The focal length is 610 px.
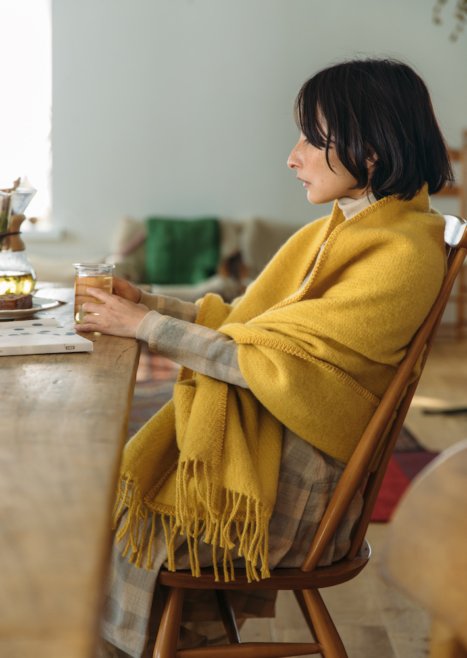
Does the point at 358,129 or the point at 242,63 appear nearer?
the point at 358,129

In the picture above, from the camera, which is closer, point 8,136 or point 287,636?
point 287,636

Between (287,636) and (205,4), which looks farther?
(205,4)

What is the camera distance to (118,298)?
37.1 inches

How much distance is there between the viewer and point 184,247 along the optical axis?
3.78m

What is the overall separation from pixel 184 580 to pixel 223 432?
206 mm

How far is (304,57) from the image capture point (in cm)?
407

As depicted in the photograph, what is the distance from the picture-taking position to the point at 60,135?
402 cm

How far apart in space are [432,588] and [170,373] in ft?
9.73

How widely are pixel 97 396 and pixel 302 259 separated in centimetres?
63

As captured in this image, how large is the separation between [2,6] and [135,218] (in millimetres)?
1603

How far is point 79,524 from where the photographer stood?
1.24 feet

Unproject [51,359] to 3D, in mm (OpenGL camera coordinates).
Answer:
(-236, -40, -786)

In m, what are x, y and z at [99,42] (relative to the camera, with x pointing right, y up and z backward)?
(-0.86, 1.85, -3.92)

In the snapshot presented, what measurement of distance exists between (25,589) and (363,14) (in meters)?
4.45

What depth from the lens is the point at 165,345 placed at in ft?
2.92

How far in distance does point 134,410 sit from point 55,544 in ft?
7.63

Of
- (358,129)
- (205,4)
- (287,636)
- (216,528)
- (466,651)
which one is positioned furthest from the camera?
(205,4)

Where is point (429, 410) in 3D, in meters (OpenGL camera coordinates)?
(0.94, -0.39, -2.91)

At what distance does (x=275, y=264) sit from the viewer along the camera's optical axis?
1.16m

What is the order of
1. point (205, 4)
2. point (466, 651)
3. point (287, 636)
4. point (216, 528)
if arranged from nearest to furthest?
point (466, 651), point (216, 528), point (287, 636), point (205, 4)

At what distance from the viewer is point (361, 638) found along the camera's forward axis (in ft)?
4.56

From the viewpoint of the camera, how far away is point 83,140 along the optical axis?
403cm
